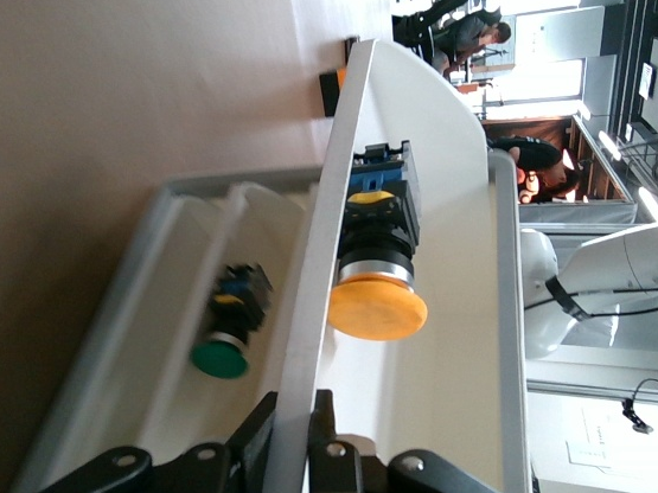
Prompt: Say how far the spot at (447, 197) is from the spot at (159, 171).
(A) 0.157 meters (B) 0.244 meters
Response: (B)

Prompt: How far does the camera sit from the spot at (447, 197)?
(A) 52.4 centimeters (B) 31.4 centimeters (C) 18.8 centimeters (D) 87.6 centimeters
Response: (B)

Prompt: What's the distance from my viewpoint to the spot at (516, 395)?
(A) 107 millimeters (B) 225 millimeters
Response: (B)

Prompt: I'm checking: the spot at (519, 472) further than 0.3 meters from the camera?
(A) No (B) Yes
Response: (A)

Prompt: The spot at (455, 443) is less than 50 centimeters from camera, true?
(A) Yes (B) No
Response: (A)

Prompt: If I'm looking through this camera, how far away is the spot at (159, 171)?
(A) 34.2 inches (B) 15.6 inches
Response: (B)

